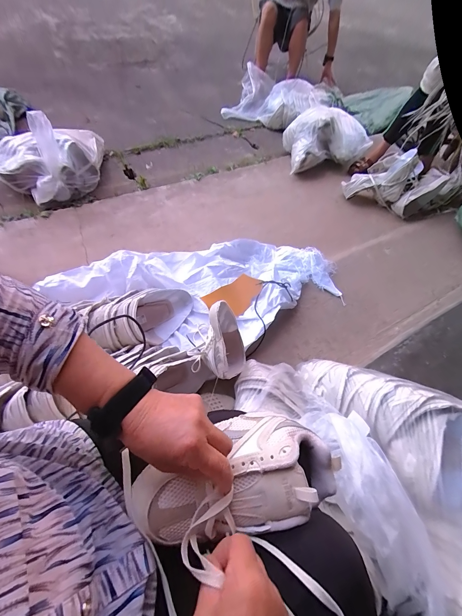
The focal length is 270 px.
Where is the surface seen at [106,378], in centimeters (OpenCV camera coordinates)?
(-12.4, 7.0, 26.5)

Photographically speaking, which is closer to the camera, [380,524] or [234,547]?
[234,547]

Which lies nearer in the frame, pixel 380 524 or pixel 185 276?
pixel 380 524

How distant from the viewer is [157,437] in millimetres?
248

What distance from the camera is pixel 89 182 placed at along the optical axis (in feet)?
4.048

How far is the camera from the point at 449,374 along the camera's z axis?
824mm

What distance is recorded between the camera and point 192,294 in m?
0.903

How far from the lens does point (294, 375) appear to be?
2.253 ft

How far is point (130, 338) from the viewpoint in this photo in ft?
2.419

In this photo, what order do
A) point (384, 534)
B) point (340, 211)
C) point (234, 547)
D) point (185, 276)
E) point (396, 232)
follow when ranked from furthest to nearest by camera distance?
point (340, 211) > point (396, 232) > point (185, 276) > point (384, 534) > point (234, 547)

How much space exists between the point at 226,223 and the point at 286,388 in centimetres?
79.2

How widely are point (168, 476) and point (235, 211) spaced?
1.125 metres

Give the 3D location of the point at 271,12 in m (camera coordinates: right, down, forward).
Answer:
(0.271, -1.981, 1.784)

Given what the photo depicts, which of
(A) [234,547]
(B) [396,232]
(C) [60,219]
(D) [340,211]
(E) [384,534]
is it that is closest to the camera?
(A) [234,547]

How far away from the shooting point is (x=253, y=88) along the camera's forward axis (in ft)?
6.378

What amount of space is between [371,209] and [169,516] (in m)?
1.549

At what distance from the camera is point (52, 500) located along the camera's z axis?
0.756ft

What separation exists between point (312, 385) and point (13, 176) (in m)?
1.359

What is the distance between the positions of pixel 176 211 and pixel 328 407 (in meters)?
0.992

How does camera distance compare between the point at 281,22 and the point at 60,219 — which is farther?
the point at 281,22

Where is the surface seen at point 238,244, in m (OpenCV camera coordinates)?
(0.030, -0.245, 1.033)

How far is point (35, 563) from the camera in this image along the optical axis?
7.52 inches

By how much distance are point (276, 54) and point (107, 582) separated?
2.986m
